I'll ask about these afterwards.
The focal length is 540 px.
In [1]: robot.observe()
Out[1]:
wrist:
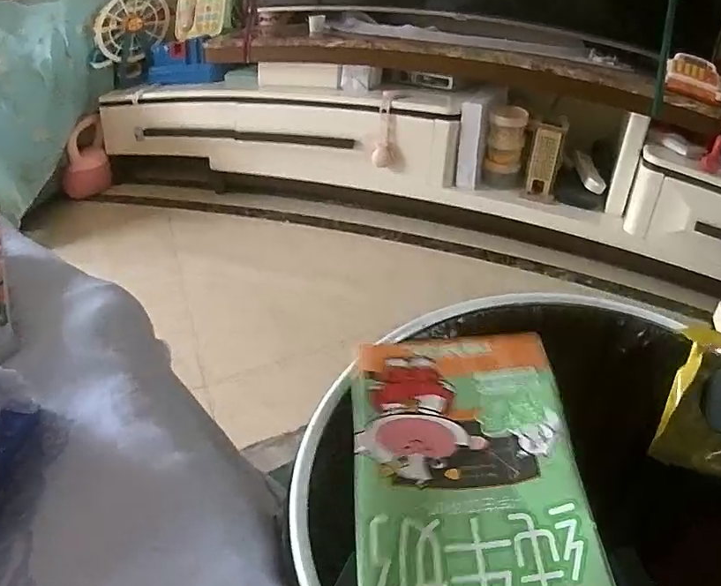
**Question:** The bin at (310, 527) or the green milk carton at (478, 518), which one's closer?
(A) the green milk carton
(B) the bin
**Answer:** A

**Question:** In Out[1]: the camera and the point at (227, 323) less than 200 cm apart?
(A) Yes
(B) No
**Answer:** A

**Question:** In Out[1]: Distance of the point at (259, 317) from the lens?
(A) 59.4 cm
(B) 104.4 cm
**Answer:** B

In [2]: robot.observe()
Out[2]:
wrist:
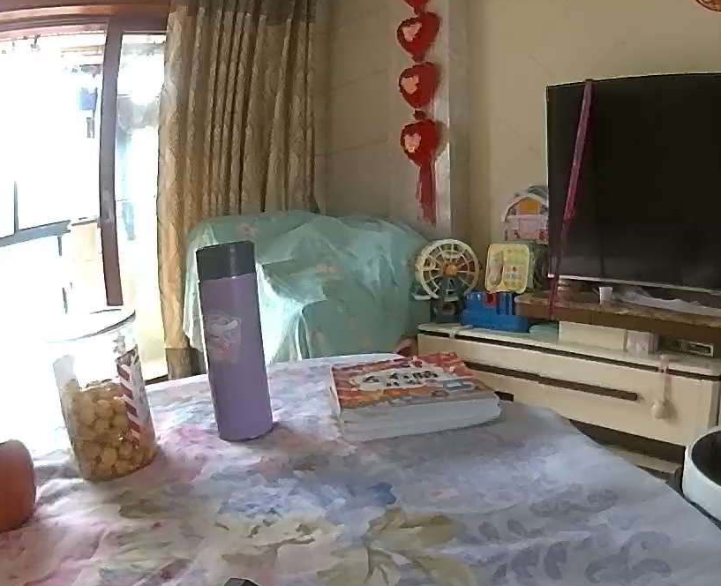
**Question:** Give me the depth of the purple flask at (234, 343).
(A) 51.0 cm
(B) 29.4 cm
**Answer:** A

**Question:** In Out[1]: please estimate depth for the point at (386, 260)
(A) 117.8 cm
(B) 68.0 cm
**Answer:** A

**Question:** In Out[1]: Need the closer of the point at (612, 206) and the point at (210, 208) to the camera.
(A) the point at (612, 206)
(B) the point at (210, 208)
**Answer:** A

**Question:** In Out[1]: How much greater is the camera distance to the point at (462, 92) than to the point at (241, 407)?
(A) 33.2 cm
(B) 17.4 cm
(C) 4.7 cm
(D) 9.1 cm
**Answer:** A

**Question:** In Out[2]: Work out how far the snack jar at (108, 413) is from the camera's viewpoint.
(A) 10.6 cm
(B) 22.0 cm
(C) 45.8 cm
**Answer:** C

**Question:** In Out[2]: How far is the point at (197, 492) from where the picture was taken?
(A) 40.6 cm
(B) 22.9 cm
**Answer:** A

